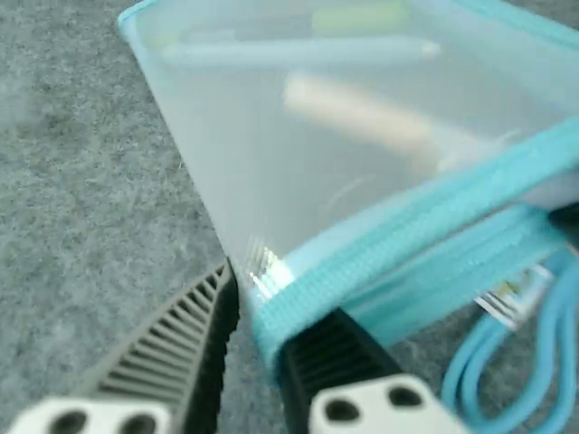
Query: Can you tell how far the translucent pouch at column 298, row 173 is from the camera (cm)?
Result: 16.3 centimeters.
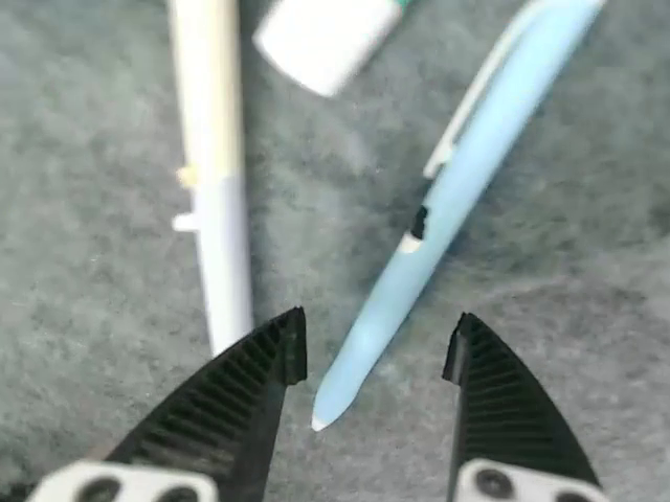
Query: Can you tell how far the light-blue plastic pen at column 461, row 178 is from the camera (cm)?
Result: 11.1 centimeters.
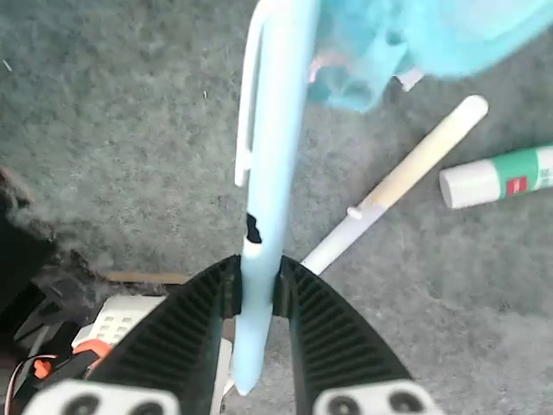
Query: Can you tell how far the spot at column 461, row 317 is from the camera (cm)?
Result: 24.2 centimeters.
